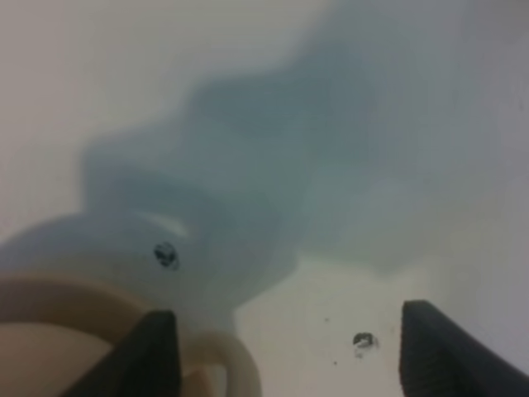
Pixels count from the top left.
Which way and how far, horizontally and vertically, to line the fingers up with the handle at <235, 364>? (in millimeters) About 14 mm to the left and 36 mm down.
